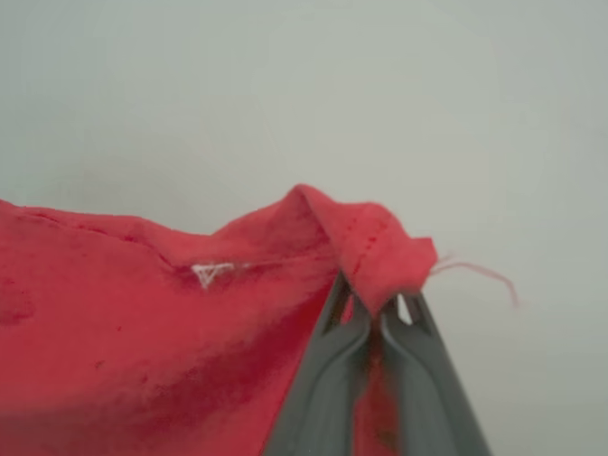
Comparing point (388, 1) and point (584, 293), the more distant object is point (388, 1).
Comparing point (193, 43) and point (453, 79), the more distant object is point (193, 43).
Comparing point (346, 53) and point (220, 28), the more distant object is point (220, 28).
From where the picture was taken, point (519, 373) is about 33.2cm away.
